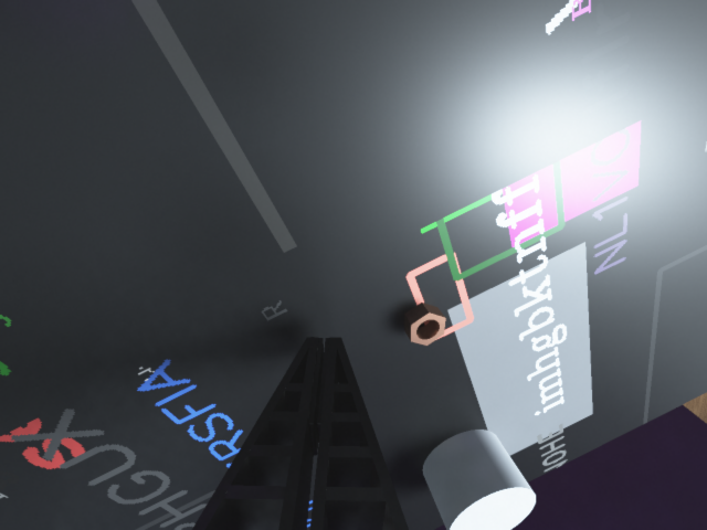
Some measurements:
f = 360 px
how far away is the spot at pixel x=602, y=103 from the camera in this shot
~11.0 centimeters.
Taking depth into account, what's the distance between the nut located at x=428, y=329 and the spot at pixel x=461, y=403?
~5.4 centimeters.
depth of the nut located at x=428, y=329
~13.3 centimeters.
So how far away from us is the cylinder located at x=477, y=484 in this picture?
~15.4 centimeters.
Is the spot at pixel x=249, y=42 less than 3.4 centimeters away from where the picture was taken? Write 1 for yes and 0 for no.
0
